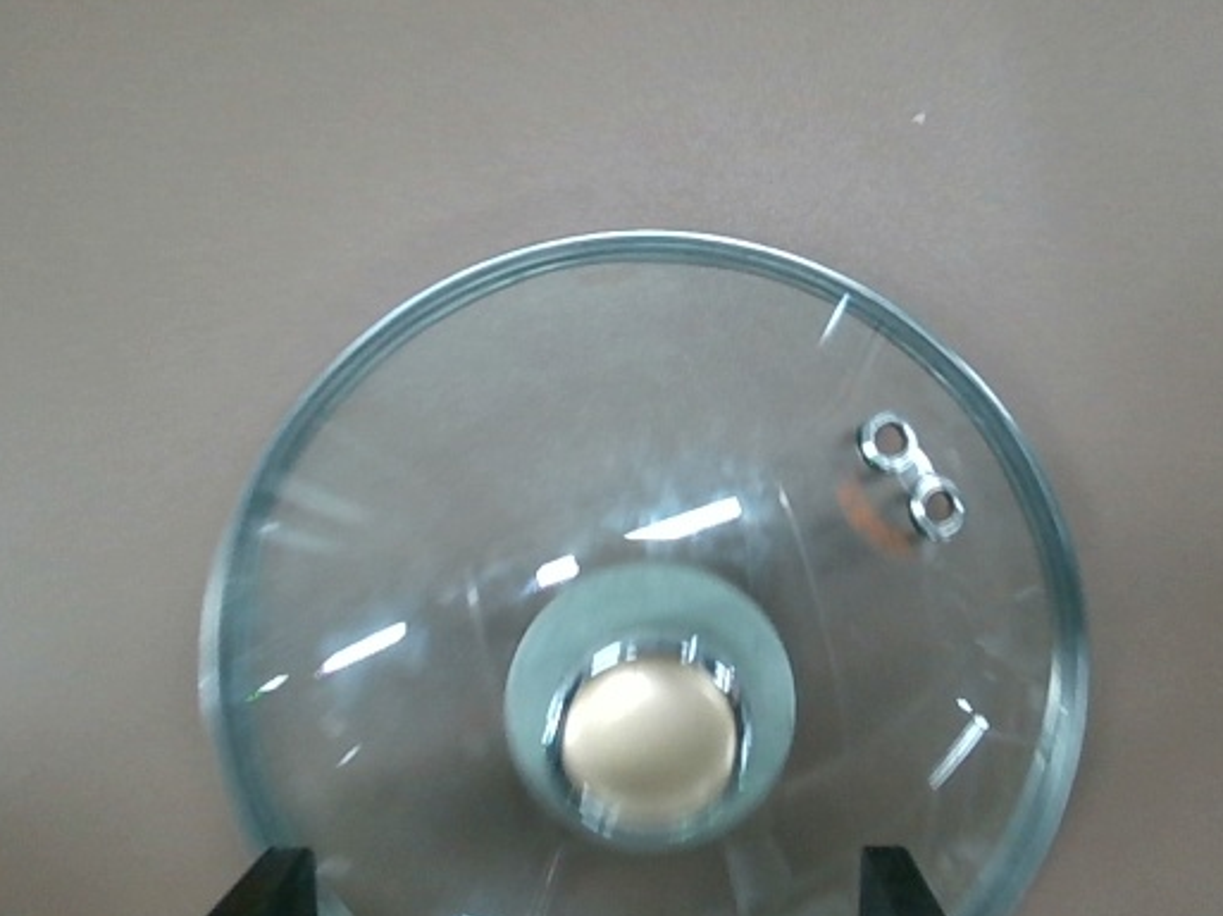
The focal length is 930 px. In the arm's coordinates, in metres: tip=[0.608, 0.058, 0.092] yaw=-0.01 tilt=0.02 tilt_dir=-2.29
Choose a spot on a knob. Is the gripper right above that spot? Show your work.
Knob: pixel (647, 735)
Where the gripper would land: (604, 780)
Error right in the picture ~ 0.009 m
Error up in the picture ~ 0.010 m
Picture right, in the arm's axes = (cos(yaw), sin(yaw)) = (cos(-0.01), sin(-0.01)) = (1.000, -0.010)
Picture up, in the arm's axes = (-sin(yaw), cos(yaw)) = (0.010, 1.000)
Move = error right * picture right + error up * picture up = 0.009 * (1.000, -0.010) + 0.010 * (0.010, 1.000) = (0.009, 0.010) m
Goal = tip + move = (0.608, 0.058) + (0.009, 0.010) = (0.617, 0.068) m
Distance to move = sqrt(0.009**2 + 0.010**2) = 0.013 m
Lined up (within 0.02 m)? 0.013 < 0.02, so yes
